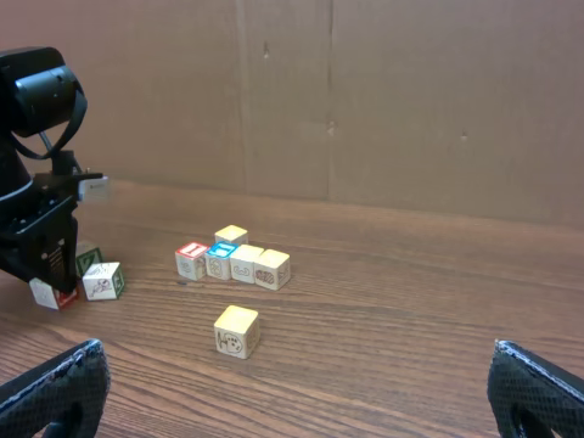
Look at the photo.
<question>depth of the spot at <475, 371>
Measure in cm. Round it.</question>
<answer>32</answer>
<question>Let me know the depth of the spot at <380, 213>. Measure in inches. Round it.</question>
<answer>24</answer>
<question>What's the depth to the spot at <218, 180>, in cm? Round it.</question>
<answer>70</answer>
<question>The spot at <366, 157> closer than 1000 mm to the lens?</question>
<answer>yes</answer>
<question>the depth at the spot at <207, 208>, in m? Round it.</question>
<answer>0.64</answer>
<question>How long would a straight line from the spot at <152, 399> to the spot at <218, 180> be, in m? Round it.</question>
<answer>0.44</answer>
